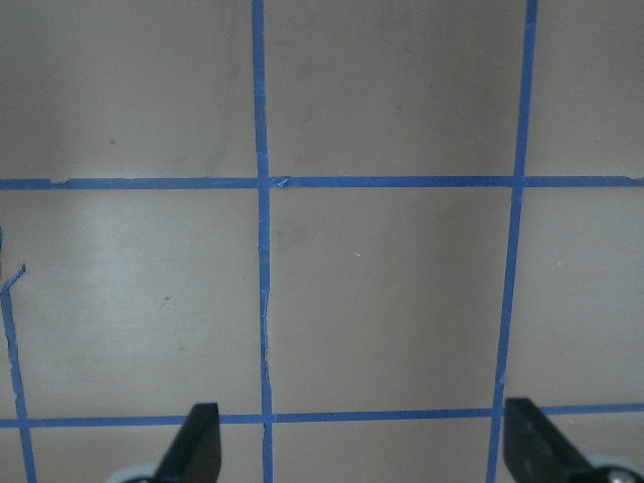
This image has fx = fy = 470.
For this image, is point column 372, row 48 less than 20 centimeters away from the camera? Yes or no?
No
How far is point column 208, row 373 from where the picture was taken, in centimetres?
46.1 centimeters
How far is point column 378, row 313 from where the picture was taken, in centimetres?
45.4 centimeters
